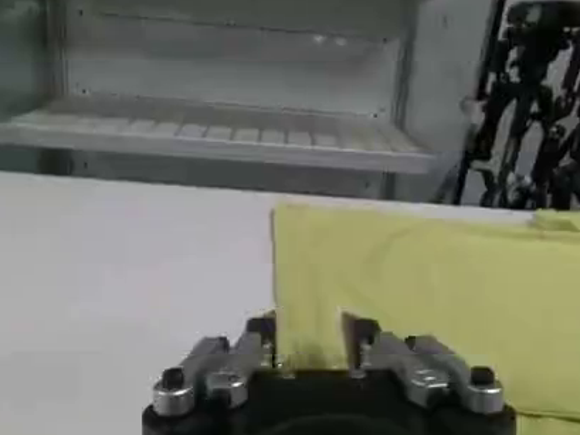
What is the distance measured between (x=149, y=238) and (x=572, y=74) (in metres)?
0.93

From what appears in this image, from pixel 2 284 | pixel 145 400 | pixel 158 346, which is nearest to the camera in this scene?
pixel 145 400

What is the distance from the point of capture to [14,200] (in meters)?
0.43

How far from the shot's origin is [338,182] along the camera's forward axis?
1.32 meters

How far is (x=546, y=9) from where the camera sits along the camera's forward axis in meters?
0.99

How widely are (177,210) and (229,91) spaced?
34.32 inches

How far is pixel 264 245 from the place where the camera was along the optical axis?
0.39m

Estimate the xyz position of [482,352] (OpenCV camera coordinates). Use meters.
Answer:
(0.116, 0.081, 0.283)

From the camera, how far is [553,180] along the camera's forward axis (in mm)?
1125

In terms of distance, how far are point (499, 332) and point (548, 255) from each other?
14.6 centimetres

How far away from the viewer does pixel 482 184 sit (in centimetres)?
120.8

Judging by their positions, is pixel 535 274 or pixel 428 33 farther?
pixel 428 33

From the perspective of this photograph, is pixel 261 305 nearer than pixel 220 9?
Yes

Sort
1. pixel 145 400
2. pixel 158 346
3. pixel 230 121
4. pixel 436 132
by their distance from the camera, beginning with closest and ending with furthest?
pixel 145 400 → pixel 158 346 → pixel 436 132 → pixel 230 121

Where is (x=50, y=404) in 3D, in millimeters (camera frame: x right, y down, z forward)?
(-112, 88, 217)

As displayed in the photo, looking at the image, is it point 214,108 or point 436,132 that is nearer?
point 436,132

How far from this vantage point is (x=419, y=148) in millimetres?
1013

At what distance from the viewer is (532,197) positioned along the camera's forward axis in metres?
1.04

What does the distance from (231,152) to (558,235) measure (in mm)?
628

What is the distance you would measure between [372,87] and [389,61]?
0.255 ft

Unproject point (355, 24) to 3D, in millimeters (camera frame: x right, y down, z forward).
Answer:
(167, -495, 1196)

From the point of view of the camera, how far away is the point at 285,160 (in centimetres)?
94.7

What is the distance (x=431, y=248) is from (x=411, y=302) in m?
0.10
